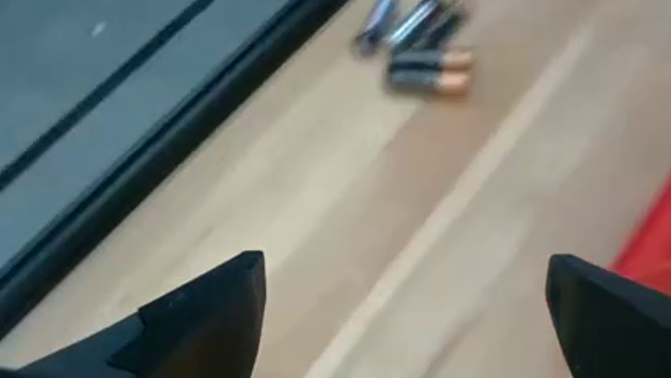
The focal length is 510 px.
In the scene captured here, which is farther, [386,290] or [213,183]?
[213,183]

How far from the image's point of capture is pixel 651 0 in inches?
12.22

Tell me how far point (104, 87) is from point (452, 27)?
155.7 centimetres

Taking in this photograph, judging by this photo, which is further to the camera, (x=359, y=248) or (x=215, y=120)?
(x=215, y=120)

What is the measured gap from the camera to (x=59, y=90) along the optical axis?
1678mm

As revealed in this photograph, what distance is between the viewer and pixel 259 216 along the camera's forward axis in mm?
285

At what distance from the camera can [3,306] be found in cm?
27.3

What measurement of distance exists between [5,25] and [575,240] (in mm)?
2266

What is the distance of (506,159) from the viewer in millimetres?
273

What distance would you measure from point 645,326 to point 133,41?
6.178 ft

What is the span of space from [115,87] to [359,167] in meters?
1.554

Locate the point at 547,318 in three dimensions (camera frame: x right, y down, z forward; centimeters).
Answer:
(9.5, 5.8, 22.7)

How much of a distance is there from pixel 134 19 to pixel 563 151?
5.995 ft

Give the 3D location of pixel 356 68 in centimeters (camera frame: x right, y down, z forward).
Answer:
(1.4, -7.8, 32.9)

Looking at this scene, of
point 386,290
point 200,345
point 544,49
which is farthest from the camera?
point 544,49

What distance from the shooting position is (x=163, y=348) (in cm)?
6.6

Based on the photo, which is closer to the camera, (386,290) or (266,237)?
(386,290)

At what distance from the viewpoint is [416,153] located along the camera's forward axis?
0.286m

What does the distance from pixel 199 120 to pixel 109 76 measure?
152.8cm

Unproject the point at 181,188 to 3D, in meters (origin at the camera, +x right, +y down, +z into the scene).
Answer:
(-0.091, 0.000, 0.305)

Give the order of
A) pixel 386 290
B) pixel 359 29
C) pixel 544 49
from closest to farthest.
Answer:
pixel 386 290, pixel 544 49, pixel 359 29

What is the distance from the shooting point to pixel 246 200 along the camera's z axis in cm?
29.2

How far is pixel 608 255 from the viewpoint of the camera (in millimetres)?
235
